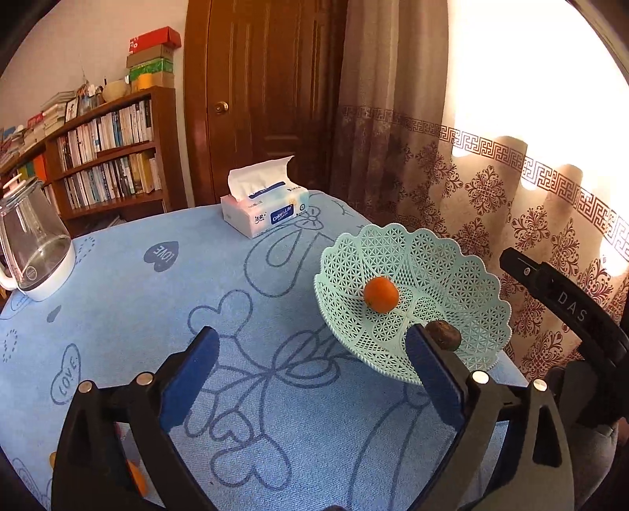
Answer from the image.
**Order the orange and the dark brown round fruit by distance to the camera: which is closest?**
the dark brown round fruit

**Taking depth into account, what's the distance between the mint lattice basket @ x=464, y=267 and the dark brown round fruit @ x=444, y=334? In meters, please.**
around 0.113 meters

**Estimate the tissue pack's real width, not how big it looks in the image. In meters, please.**
around 0.134 meters

**will need to grip the orange, how wide is it
In meters, please.**
around 0.036 meters

**Estimate how far from the lens the bench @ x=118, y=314 is. In meters, please.**
around 0.225 meters

